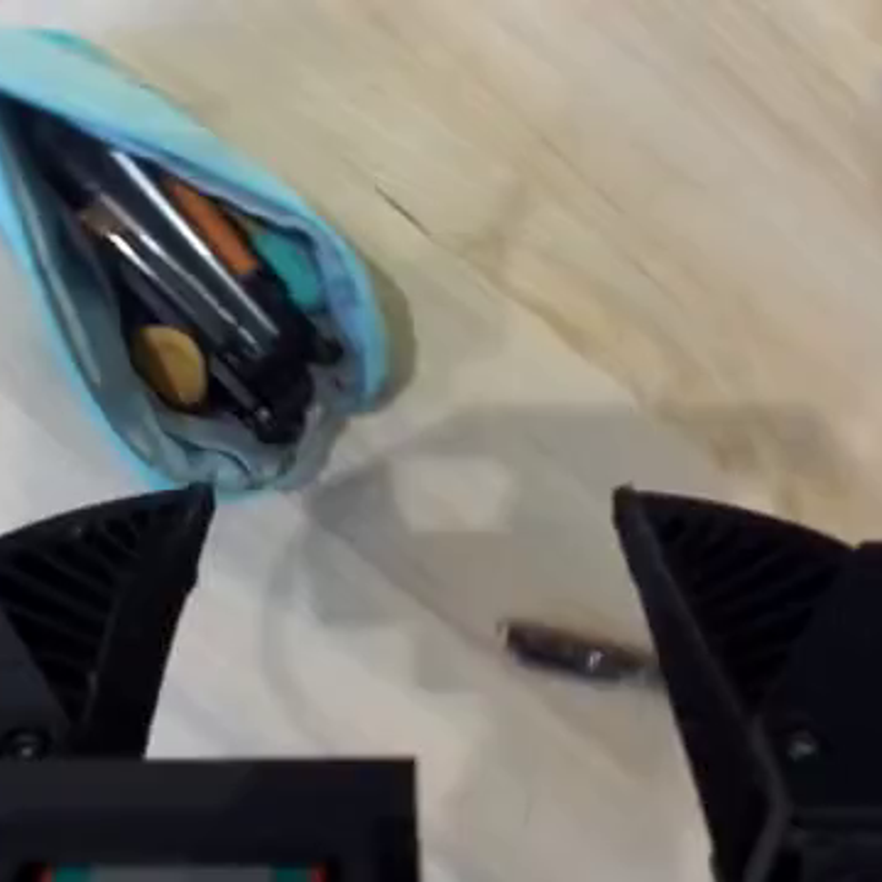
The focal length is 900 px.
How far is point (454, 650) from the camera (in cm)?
42.5
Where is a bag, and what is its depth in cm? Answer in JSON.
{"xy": [6, 64], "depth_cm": 36.3}
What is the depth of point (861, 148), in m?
0.416
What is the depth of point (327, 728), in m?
0.427
